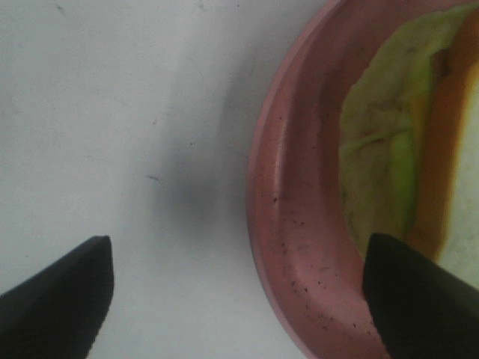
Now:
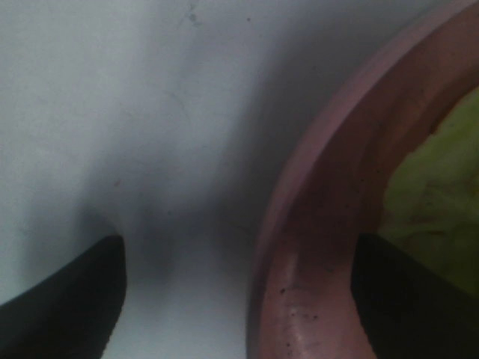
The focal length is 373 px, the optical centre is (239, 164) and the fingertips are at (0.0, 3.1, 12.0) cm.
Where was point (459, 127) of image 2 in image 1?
[384, 62]
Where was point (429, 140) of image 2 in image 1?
[365, 73]
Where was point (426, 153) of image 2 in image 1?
[364, 83]
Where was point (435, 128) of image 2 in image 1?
[368, 64]
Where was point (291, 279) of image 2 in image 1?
[281, 190]
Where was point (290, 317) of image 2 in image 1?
[282, 222]
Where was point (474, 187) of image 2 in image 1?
[400, 103]
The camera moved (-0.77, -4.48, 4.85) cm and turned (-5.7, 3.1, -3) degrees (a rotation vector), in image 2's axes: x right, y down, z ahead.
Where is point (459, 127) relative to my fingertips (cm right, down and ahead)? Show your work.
Match in image 1: (384, 62)
Lens distortion: small
With the camera's turn undone = (384, 62) rotated by (5.7, -3.1, 3) degrees = (372, 31)
Shift in y = 31 - 127 = -96 px
Pixels from centre = 31 - 164 = -133 px
Depth = (focal length * move down - pixels from centre * move ahead) / shift = (373 * (-4.48) - (-133) * 4.85) / (-96) = (-1671.04 - (-645.05)) / (-96) = -1025.99 / (-96) = 10.7 cm
Right of the camera = (x - centre x) * depth / focal length = (459 - 239) * 10.7 / 373 = 6.3 cm
Down from the camera = (y - centre y) * depth / focal length = (127 - 164) * 10.7 / 373 = -1.1 cm
From the fingertips = (right, down, depth) - fingertips = (6.3, -1.1, 10.7) - (0.0, 3.1, 12.0) = (6.3, -4.2, -1.3) cm
If I closed now, would that point be between the fingertips? no
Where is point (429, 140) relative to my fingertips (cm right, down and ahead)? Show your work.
Match in image 1: (365, 73)
Lens distortion: small
With the camera's turn undone = (365, 73) rotated by (5.7, -3.1, 3) degrees = (352, 41)
Shift in y = 41 - 140 = -99 px
Pixels from centre = 41 - 164 = -123 px
Depth = (focal length * move down - pixels from centre * move ahead) / shift = (373 * (-4.48) - (-123) * 4.85) / (-99) = (-1671.04 - (-596.55)) / (-99) = -1074.49 / (-99) = 10.9 cm
Right of the camera = (x - centre x) * depth / focal length = (429 - 239) * 10.9 / 373 = 5.6 cm
Down from the camera = (y - centre y) * depth / focal length = (140 - 164) * 10.9 / 373 = -0.7 cm
From the fingertips = (right, down, depth) - fingertips = (5.6, -0.7, 10.9) - (0.0, 3.1, 12.0) = (5.6, -3.8, -1.1) cm
If I closed now, would that point be between the fingertips? no
